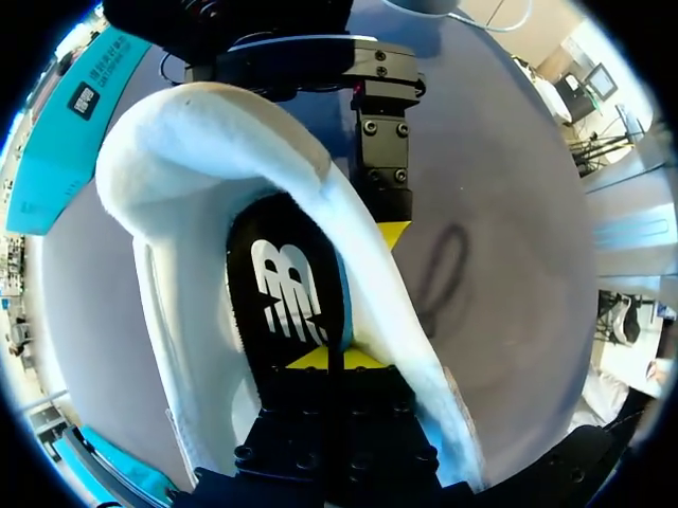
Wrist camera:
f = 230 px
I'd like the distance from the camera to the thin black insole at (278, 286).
4.5in
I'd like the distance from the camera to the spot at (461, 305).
5.4in
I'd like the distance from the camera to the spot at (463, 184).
5.6in
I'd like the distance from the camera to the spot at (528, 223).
5.6in
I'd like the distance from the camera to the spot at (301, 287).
4.5in
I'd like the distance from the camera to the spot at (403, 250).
5.5in
